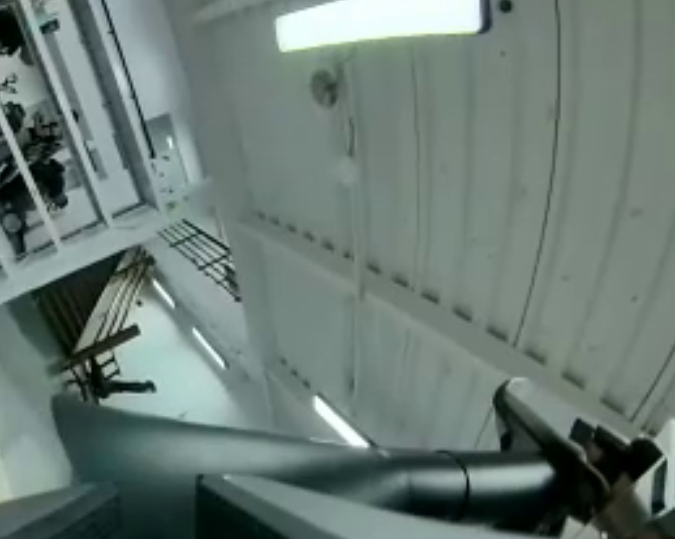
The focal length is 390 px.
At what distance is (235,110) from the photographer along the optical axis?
345.9cm

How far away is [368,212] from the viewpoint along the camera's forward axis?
2.876 meters

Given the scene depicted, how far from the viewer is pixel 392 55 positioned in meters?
2.127

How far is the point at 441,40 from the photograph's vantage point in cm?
188.7

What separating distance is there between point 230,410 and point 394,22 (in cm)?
487.8

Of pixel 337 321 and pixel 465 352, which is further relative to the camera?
pixel 337 321

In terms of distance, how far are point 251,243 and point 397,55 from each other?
2611 millimetres

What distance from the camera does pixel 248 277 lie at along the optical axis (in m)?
4.410

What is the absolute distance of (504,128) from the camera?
1.915 meters

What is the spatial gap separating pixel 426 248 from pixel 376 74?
3.516 ft

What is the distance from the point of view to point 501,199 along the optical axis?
6.892ft

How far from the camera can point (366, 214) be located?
2.903 meters

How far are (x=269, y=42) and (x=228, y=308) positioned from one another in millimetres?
3943

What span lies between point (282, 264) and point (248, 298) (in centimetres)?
71.0

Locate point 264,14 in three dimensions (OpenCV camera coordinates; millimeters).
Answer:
(-383, -1813, 2574)

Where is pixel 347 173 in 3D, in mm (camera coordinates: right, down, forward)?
(75, -558, 2389)

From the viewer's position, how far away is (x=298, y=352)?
472.7 cm

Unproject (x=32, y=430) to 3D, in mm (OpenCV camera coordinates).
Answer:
(-2607, 1516, 2650)

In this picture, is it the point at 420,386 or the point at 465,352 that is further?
the point at 420,386

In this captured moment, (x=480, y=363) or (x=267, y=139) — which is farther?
(x=267, y=139)

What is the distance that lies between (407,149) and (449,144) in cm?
27.9
